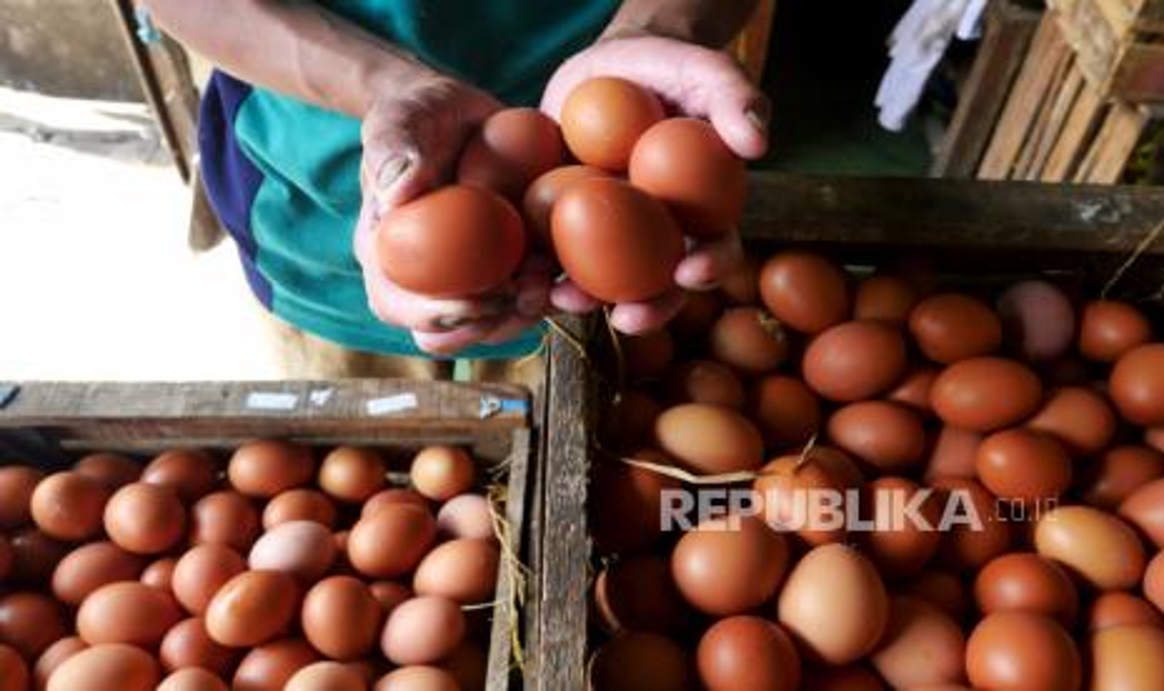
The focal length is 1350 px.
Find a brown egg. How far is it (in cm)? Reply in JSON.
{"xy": [617, 241], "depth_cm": 49.6}
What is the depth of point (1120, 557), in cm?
54.6
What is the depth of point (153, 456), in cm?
66.0
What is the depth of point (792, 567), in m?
0.542
